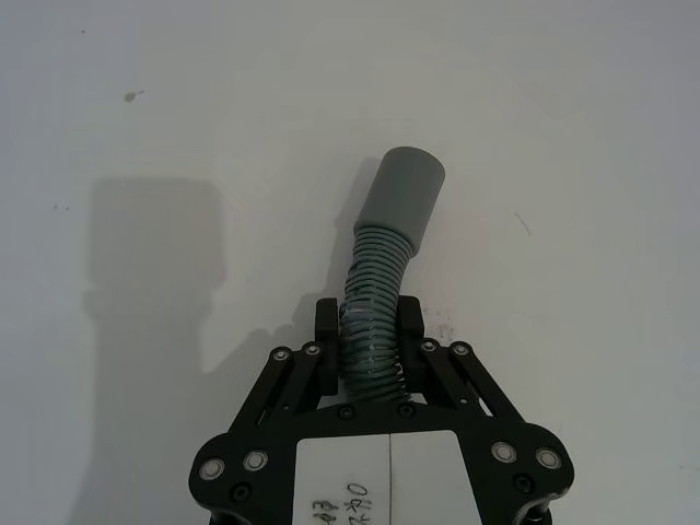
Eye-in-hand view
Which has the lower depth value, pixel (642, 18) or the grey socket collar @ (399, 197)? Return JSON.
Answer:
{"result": "grey socket collar @ (399, 197)"}
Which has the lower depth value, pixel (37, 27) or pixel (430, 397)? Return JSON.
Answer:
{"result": "pixel (430, 397)"}
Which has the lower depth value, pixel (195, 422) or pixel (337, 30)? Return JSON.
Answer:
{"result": "pixel (195, 422)"}
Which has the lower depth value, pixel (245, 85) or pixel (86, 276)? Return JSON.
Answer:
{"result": "pixel (86, 276)"}
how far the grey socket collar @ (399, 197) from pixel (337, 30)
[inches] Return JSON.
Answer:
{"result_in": 3.9}
